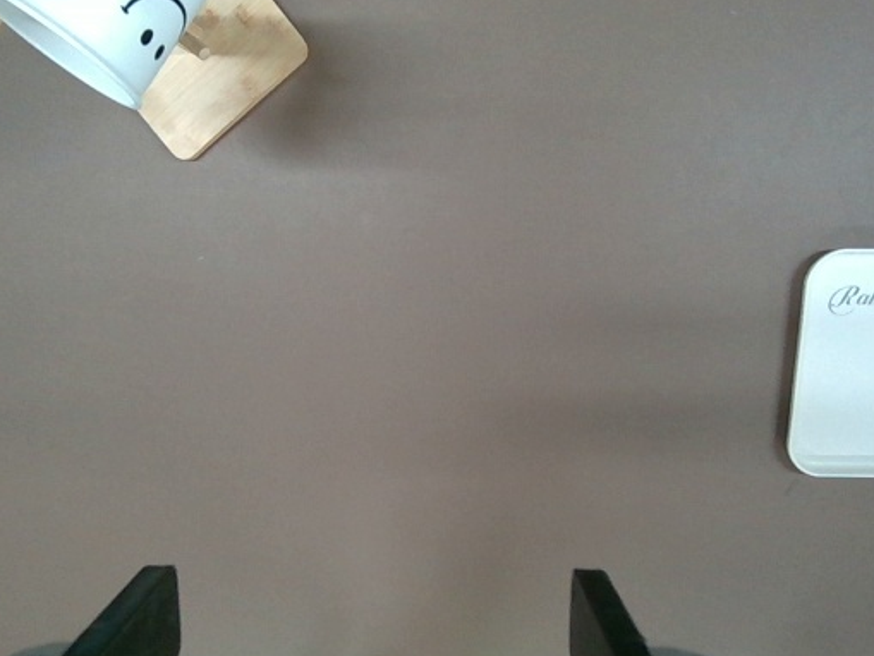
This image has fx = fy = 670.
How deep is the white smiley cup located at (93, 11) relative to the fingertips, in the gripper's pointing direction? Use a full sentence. In the gripper's forward direction, the gap from the tips to the white smiley cup located at (93, 11) measures 19.1cm.
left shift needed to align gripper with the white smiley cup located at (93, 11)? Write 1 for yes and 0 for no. 1
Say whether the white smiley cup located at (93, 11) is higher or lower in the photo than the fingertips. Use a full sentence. The white smiley cup located at (93, 11) is higher in the photo.
